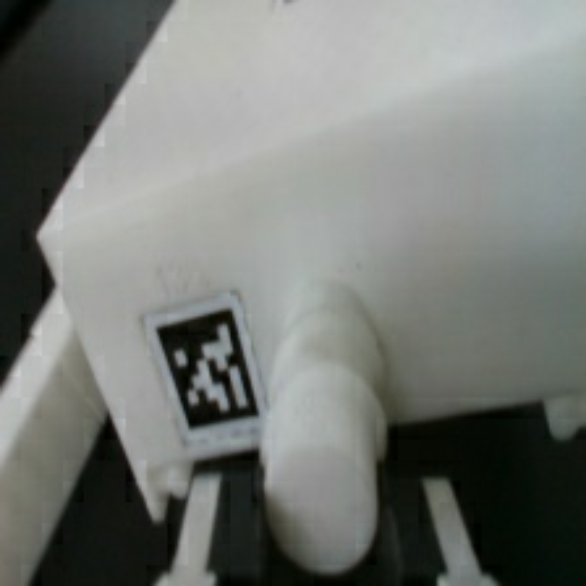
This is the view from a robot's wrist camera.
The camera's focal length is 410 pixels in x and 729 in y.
[request] What's the depth of the point at (x=17, y=241) in this frame in cm?
[reply] 27.8cm.
[request] Estimate the distance between the camera and the point at (x=61, y=187). (Unit: cm)
[reply] 28.6cm.
[request] Which one's nearer, the point at (x=142, y=561) or the point at (x=58, y=132)?
[reply] The point at (x=142, y=561).
